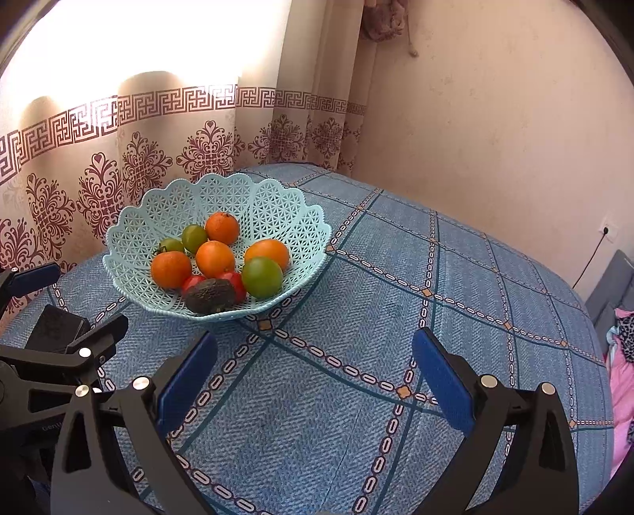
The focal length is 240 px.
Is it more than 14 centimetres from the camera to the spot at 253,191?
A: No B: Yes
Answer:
B: Yes
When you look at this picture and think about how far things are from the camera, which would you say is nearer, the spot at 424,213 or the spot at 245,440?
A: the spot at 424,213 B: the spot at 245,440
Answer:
B: the spot at 245,440
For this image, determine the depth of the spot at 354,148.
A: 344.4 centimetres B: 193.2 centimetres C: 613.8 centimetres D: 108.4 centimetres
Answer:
D: 108.4 centimetres
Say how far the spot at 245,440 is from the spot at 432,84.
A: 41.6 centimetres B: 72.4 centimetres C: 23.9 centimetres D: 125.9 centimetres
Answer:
D: 125.9 centimetres
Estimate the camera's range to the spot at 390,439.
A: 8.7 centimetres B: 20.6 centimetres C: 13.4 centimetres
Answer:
C: 13.4 centimetres
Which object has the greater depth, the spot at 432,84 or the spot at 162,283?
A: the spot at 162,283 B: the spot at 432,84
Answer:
B: the spot at 432,84
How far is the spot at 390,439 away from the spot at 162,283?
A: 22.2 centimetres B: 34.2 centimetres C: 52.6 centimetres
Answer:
A: 22.2 centimetres
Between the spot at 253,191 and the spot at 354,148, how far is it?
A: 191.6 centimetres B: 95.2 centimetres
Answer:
B: 95.2 centimetres
